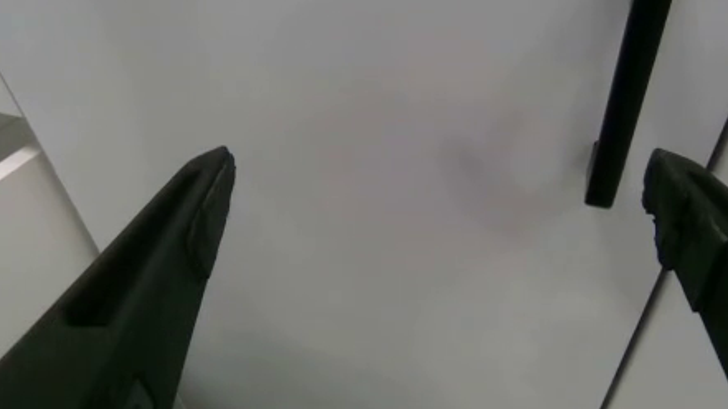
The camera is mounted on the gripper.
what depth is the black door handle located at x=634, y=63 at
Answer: 16.6 cm
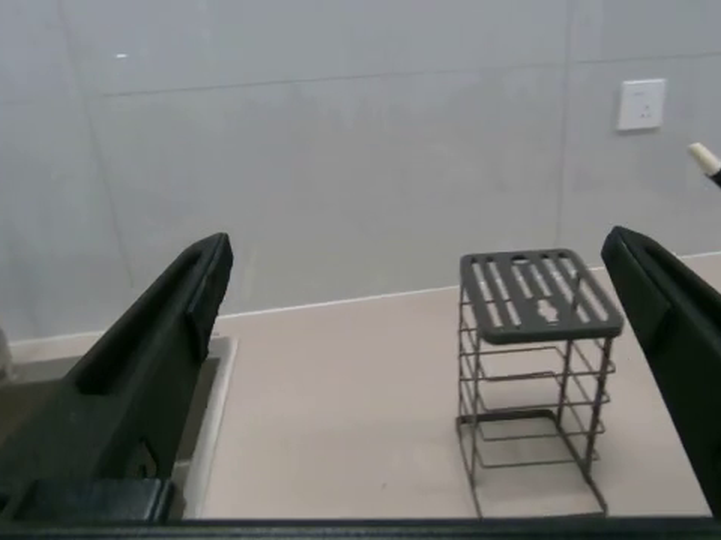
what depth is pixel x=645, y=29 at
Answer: 78.8 cm
